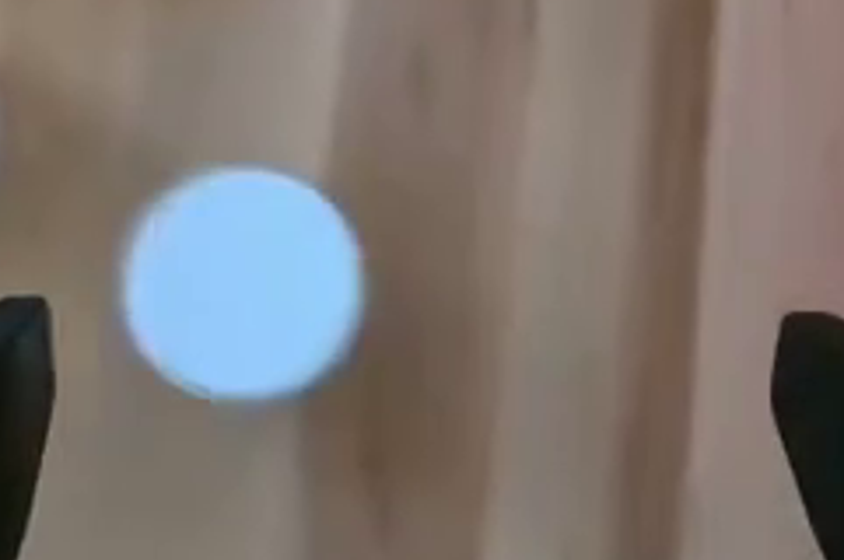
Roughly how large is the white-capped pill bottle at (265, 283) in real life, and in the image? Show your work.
Actual span ≈ 3.7 cm
Edge pixels: (124, 283), (365, 283)
Apparent span = 365 - 124 = 241 px
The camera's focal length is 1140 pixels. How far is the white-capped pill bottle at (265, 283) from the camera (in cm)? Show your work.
Depth = focal length · actual span / apparent span = 1140 · 3.7 / 241 = 17.5 cm
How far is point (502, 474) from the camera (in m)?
0.24
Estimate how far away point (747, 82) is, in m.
0.27
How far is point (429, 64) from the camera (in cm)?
25.7
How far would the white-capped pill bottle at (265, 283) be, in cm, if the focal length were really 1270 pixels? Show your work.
Depth = focal length · actual span / apparent span = 1270 · 3.7 / 241 = 19.5 cm
